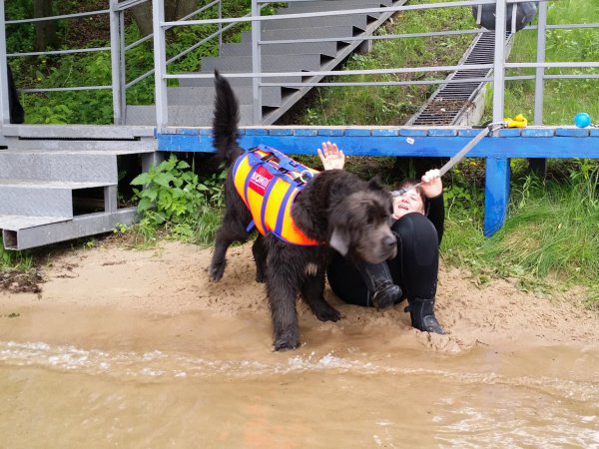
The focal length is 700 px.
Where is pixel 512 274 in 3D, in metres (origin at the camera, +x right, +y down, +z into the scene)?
(1.24, 0.29, 4.00)

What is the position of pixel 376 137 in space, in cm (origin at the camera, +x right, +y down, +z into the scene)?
(50, -57, 451)

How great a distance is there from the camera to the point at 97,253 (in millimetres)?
4979

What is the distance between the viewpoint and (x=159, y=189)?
17.3 ft

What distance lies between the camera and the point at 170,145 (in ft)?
17.6

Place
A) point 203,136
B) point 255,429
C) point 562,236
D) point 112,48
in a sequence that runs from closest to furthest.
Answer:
point 255,429 < point 562,236 < point 203,136 < point 112,48

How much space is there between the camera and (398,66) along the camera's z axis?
7.17 metres

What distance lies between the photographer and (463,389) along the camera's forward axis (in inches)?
117

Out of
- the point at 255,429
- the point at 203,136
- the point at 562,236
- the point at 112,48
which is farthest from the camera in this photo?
the point at 112,48

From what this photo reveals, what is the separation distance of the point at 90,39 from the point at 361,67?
656 centimetres

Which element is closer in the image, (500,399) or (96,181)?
(500,399)

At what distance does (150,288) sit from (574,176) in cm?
279

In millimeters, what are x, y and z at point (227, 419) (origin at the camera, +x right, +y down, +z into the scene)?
(-286, 773, 2772)

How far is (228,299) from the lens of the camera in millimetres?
4188

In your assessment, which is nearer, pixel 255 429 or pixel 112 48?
pixel 255 429

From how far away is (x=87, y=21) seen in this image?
12.8 m

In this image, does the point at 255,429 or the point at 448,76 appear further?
the point at 448,76

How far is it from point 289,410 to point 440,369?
0.78 m

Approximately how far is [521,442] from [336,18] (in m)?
5.68

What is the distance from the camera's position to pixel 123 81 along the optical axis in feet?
21.2

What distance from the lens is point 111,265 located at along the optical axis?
4.78 m

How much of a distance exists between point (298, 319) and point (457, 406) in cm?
109

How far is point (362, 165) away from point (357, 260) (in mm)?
2319
